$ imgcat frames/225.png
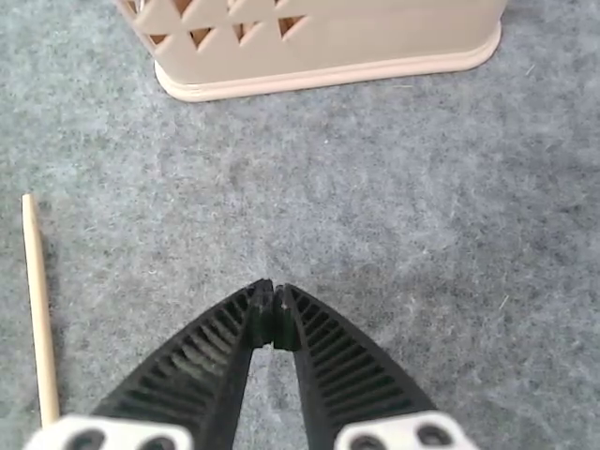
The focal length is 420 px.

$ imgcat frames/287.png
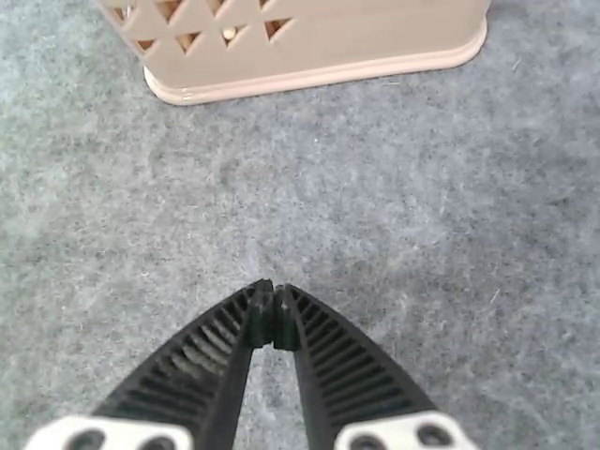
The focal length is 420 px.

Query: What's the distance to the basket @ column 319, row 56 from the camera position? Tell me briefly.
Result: The basket @ column 319, row 56 sits about 0.168m away.
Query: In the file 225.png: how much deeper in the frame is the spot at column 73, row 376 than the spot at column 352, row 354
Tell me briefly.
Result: 0.060m behind.
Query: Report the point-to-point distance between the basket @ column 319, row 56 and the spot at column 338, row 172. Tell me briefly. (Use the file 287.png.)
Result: Roughly 0.046m in a straight line.
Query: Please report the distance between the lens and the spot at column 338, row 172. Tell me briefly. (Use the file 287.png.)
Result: I'd estimate 0.169m.
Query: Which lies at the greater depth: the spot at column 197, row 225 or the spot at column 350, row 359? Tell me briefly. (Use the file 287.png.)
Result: The spot at column 197, row 225 is further.
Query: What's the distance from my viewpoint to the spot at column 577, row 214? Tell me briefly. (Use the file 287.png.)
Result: That's 0.156m.
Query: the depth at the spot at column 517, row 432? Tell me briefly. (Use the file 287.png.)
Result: The depth is 0.139m.
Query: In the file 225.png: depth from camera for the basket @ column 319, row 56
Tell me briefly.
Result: About 0.166m.
